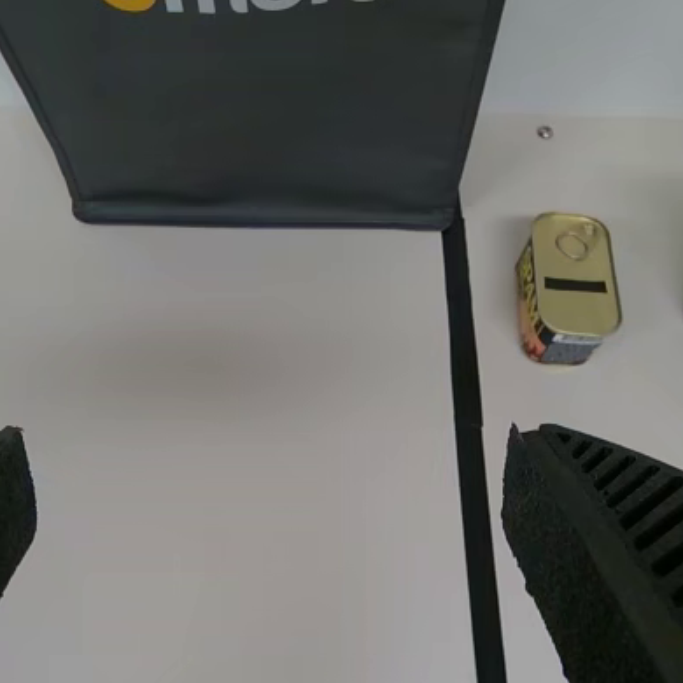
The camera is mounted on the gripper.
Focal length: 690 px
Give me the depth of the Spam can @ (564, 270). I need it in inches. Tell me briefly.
Depth: 18.7 inches.
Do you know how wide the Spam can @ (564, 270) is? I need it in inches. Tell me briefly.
Somewhere near 2.5 inches.
